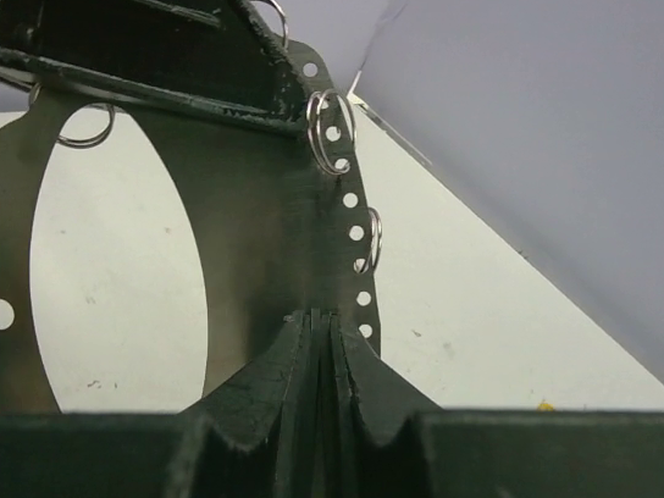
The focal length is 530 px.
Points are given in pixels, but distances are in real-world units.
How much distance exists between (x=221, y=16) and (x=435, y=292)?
1.736ft

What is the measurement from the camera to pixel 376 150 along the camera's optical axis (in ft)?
2.764

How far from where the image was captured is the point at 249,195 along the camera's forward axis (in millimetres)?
151

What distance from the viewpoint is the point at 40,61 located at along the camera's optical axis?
0.405 ft

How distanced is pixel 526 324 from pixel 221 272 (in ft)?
1.896

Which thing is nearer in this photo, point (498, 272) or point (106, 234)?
point (106, 234)

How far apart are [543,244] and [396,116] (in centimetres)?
33.6

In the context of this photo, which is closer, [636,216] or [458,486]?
[458,486]

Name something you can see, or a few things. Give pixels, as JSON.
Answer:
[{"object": "band", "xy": [261, 209]}]

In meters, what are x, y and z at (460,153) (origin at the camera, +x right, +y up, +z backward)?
(0.208, 0.155, -0.860)

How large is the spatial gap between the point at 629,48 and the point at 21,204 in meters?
0.707

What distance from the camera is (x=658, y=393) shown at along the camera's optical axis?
648mm

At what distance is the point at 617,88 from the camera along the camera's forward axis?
666mm

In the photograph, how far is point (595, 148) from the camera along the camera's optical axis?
0.704 metres

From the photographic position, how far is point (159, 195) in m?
0.579

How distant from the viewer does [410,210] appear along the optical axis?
29.42 inches

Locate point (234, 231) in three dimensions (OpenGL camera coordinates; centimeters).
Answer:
(-2.8, 0.5, -15.1)

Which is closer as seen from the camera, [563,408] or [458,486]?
[458,486]
